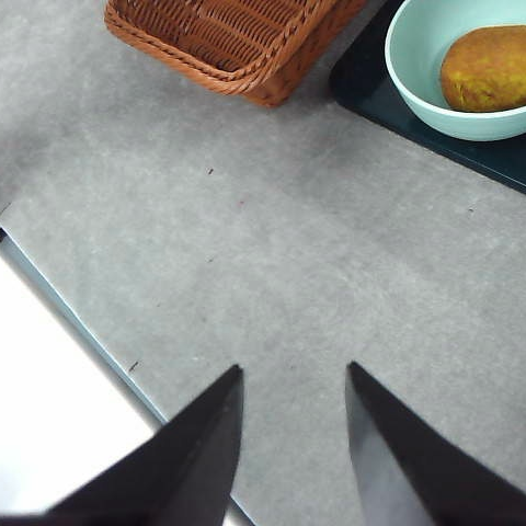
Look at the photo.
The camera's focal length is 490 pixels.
Sharing only one half of the picture, left or right, which half would mostly show the bowl near (426, 26)?

Right

Suppose the robot wants the bowl near (426, 26) dead centre in its view. Should it rotate the camera right or left?

Right

